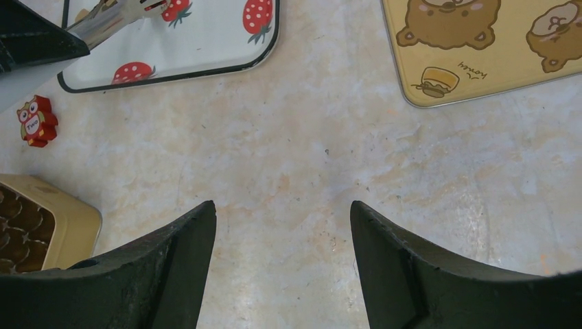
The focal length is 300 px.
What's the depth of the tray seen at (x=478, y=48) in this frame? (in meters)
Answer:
0.26 meters
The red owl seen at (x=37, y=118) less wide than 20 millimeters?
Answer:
no
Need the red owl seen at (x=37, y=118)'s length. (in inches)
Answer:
3 inches
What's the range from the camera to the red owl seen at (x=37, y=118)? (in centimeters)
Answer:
44 centimeters
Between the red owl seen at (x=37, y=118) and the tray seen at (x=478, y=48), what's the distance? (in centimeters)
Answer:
58 centimeters
